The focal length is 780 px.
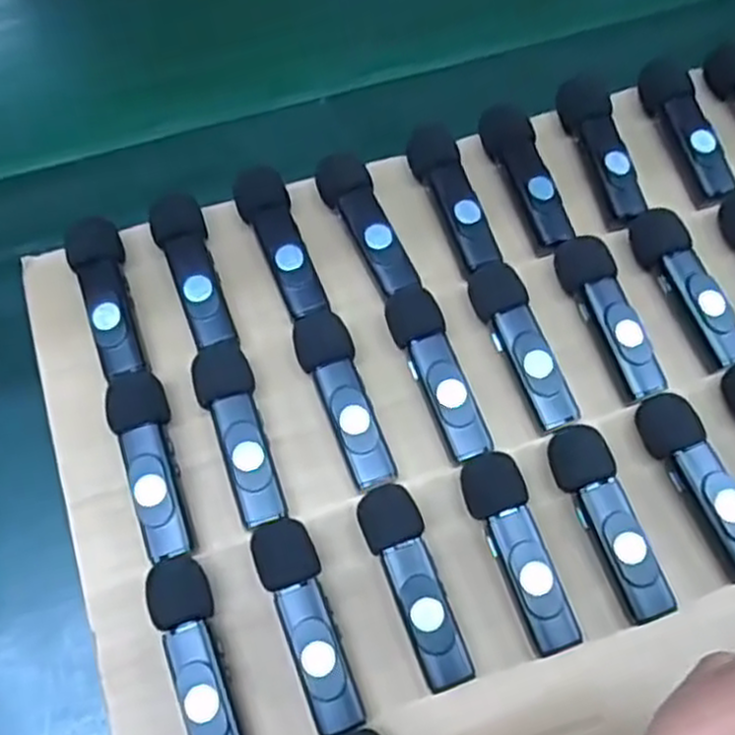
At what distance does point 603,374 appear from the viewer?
0.280 meters

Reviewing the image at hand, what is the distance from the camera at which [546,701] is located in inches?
9.49

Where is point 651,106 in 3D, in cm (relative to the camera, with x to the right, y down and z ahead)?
(11.6, -10.6, 31.6)

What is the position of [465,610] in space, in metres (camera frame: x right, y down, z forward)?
(0.032, 0.079, 0.253)

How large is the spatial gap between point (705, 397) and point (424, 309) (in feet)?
0.349

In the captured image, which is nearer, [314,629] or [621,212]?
[314,629]

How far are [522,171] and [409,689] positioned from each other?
19.0cm

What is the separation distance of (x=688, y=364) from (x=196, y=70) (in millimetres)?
1150

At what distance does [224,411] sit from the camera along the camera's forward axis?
0.262 metres

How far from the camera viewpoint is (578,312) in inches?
11.26

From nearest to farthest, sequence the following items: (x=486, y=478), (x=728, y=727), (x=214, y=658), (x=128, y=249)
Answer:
1. (x=728, y=727)
2. (x=214, y=658)
3. (x=486, y=478)
4. (x=128, y=249)

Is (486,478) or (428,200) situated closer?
(486,478)

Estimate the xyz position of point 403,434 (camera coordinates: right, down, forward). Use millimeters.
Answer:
(13, 23, 274)

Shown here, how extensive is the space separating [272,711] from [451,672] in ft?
0.187

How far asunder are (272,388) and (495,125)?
13.7 cm

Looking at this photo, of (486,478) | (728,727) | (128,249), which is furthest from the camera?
(128,249)

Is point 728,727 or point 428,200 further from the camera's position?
point 428,200

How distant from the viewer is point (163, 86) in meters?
1.233

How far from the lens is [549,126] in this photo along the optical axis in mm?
318

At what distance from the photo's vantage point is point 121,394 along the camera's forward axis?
265 millimetres

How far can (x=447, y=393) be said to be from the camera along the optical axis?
263 mm

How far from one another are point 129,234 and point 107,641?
0.480ft

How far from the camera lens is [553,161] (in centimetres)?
31.7
